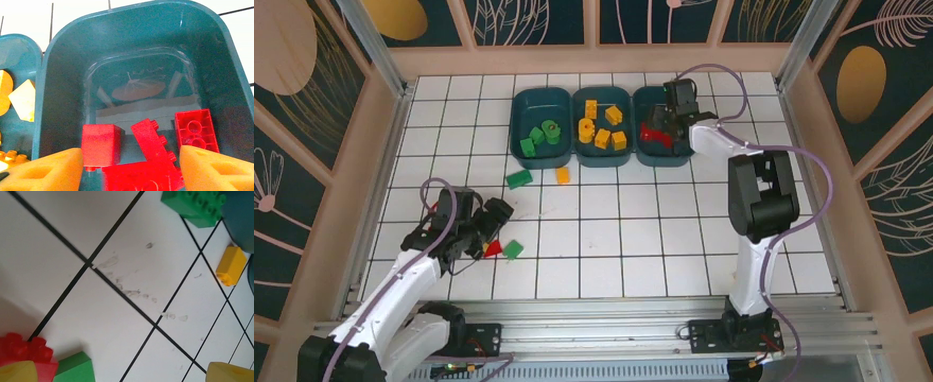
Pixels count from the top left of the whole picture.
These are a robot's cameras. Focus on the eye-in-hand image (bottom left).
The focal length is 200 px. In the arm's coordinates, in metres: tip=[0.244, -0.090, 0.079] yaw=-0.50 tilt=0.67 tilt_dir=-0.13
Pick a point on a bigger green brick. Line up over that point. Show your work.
Bigger green brick: at (194, 199)
Spot straight below the gripper: (65, 326)
Error right in the picture: about 0.113 m
Error up in the picture: about 0.098 m
Picture right, in the arm's axes = (cos(yaw), sin(yaw)) = (cos(-0.50), sin(-0.50)) = (0.878, -0.479)
Picture up, in the arm's axes = (-sin(yaw), cos(yaw)) = (0.479, 0.878)
Move = error right * picture right + error up * picture up = 0.113 * (0.878, -0.479) + 0.098 * (0.479, 0.878) = (0.146, 0.032) m
Goal = tip + move = (0.244, -0.090) + (0.146, 0.032) = (0.390, -0.058) m
Length of the move = sqrt(0.146^2 + 0.032^2) = 0.149 m
Already lined up (within 0.02 m)? 0.149 >= 0.02, so no
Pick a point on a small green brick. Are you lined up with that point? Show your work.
Small green brick: at (72, 380)
Spot straight below the gripper: (65, 326)
Error right in the picture: about -0.003 m
Error up in the picture: about -0.038 m
Picture right, in the arm's axes = (cos(yaw), sin(yaw)) = (cos(-0.50), sin(-0.50)) = (0.878, -0.479)
Picture up, in the arm's axes = (-sin(yaw), cos(yaw)) = (0.479, 0.878)
Move = error right * picture right + error up * picture up = -0.003 * (0.878, -0.479) + (-0.038) * (0.479, 0.878) = (-0.021, -0.032) m
Goal = tip + move = (0.244, -0.090) + (-0.021, -0.032) = (0.223, -0.122) m
Length of the move = sqrt((-0.021)^2 + (-0.032)^2) = 0.038 m
Lined up (within 0.02 m)? 0.038 >= 0.02, so no
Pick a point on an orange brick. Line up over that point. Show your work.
Orange brick: at (231, 265)
Spot straight below the gripper: (65, 326)
Error right in the picture: about 0.203 m
Error up in the picture: about 0.037 m
Picture right, in the arm's axes = (cos(yaw), sin(yaw)) = (cos(-0.50), sin(-0.50)) = (0.878, -0.479)
Picture up, in the arm's axes = (-sin(yaw), cos(yaw)) = (0.479, 0.878)
Move = error right * picture right + error up * picture up = 0.203 * (0.878, -0.479) + 0.037 * (0.479, 0.878) = (0.196, -0.065) m
Goal = tip + move = (0.244, -0.090) + (0.196, -0.065) = (0.440, -0.155) m
Length of the move = sqrt(0.196^2 + (-0.065)^2) = 0.206 m
Already lined up (within 0.02 m)? 0.206 >= 0.02, so no
